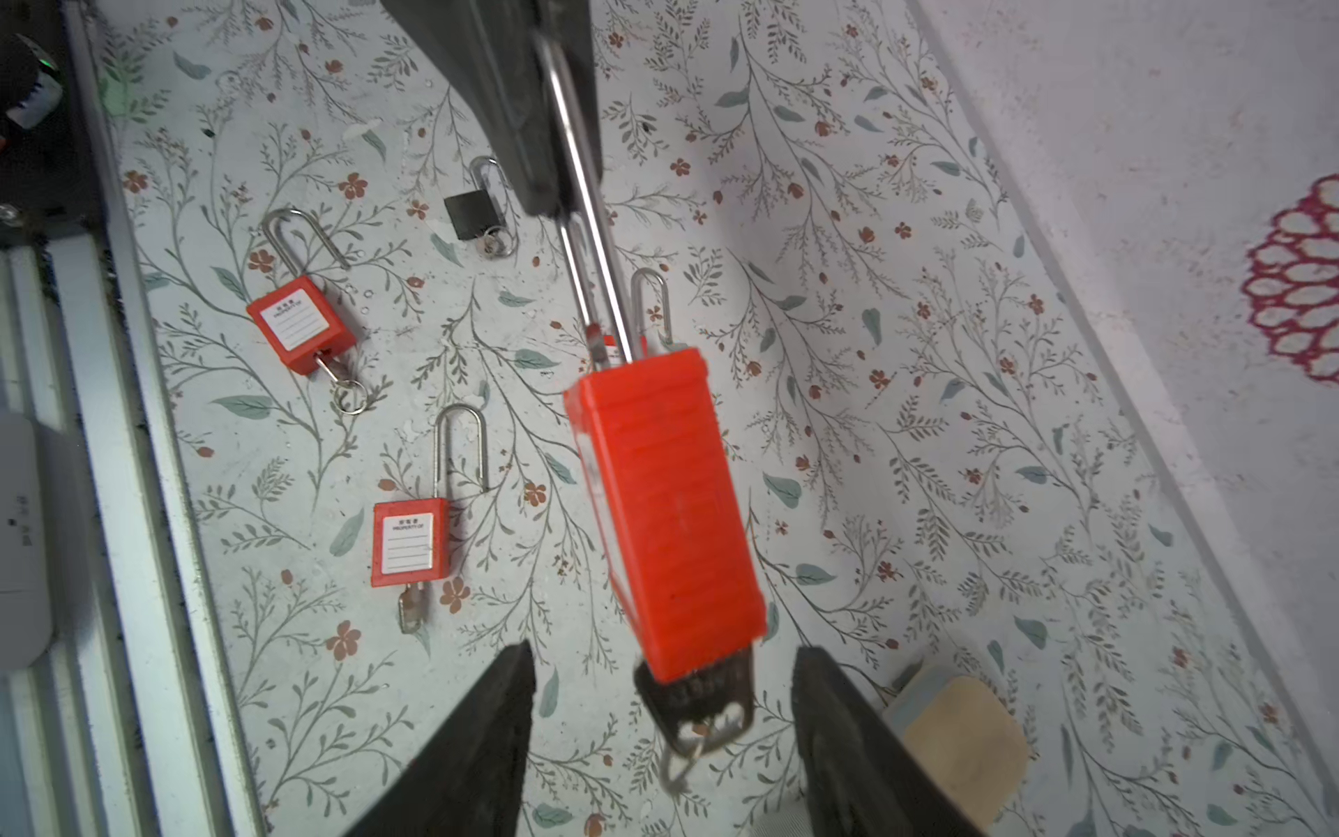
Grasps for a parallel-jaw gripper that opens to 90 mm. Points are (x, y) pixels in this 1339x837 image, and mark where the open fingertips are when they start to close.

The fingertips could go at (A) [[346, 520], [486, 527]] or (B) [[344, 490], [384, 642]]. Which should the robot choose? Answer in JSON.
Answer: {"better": "A", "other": "slips"}

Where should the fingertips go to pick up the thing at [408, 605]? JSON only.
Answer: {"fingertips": [[361, 571], [469, 559]]}

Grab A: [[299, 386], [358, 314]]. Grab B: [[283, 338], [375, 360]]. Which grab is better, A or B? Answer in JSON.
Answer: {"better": "A", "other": "finger_hits_object"}

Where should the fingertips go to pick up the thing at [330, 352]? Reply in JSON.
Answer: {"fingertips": [[277, 377], [368, 323]]}

